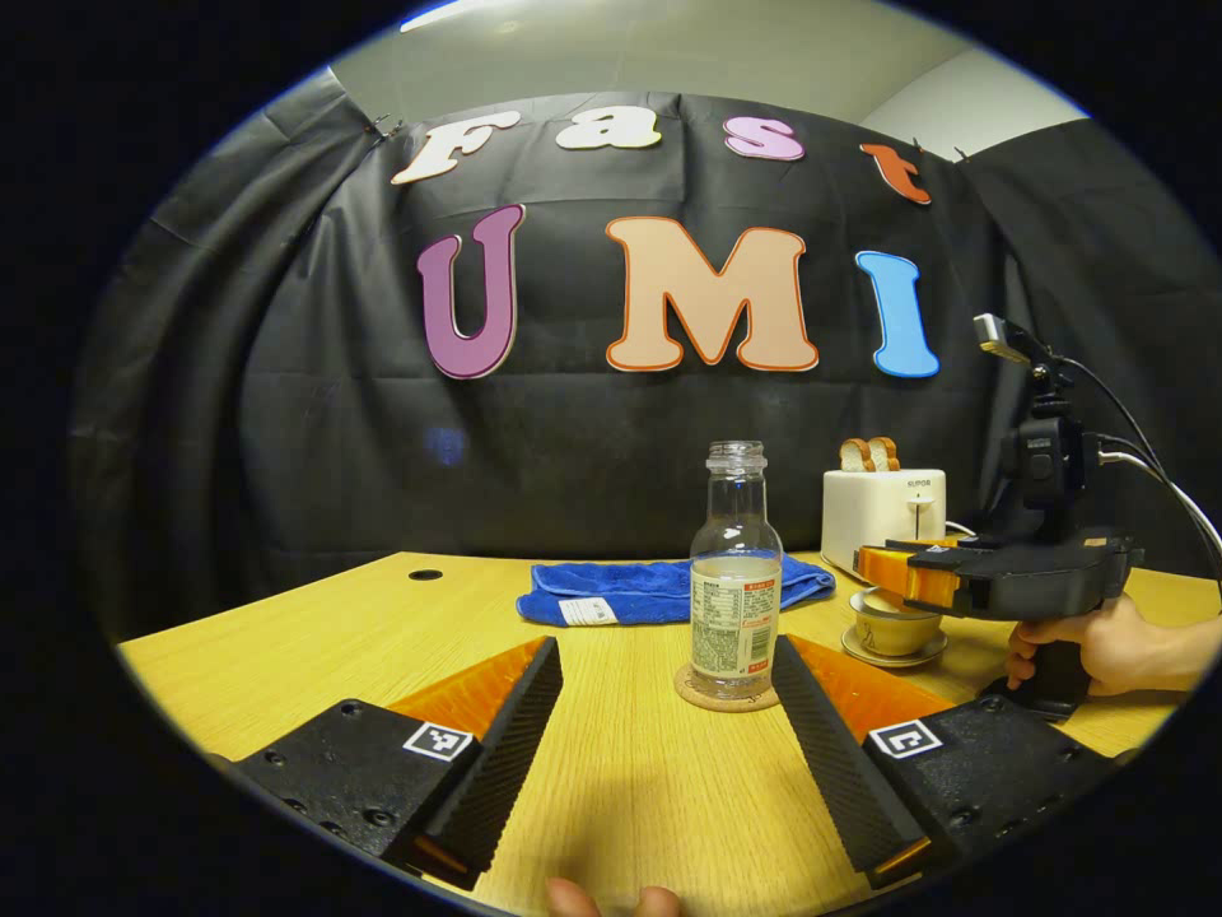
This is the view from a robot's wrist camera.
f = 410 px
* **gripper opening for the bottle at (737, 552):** 0.054 m.
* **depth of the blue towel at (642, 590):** 0.423 m.
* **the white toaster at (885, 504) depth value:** 0.427 m.
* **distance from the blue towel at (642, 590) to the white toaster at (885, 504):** 0.301 m.
